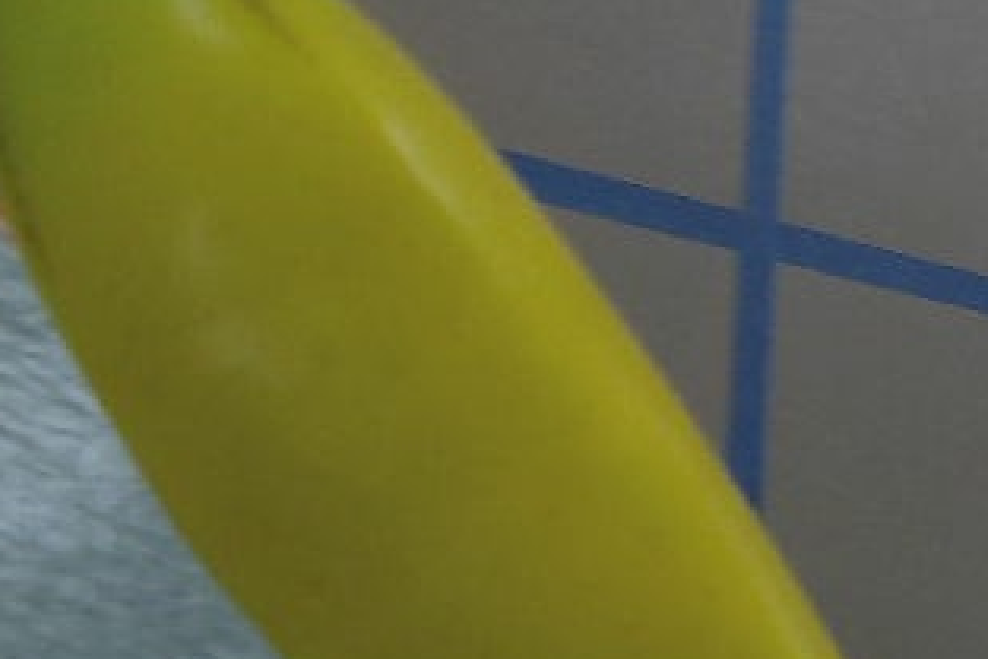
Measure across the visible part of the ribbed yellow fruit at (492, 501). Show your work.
True span ≈ 3.7 cm
Endpoints: (273, 644), (666, 389)
Span in pixels = √((666 - 273)² + (644 - 389)²) = 468 px
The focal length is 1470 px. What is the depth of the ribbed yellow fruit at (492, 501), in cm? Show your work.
Depth = focal length × true span / span in pixels = 1470 × 3.7 / 468 = 11.6 cm
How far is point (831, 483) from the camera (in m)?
0.349
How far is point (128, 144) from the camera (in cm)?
10.5
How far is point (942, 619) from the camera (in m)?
0.356
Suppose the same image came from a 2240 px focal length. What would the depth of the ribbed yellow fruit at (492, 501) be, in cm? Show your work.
Depth = focal length × true span / span in pixels = 2240 × 3.7 / 468 = 17.7 cm
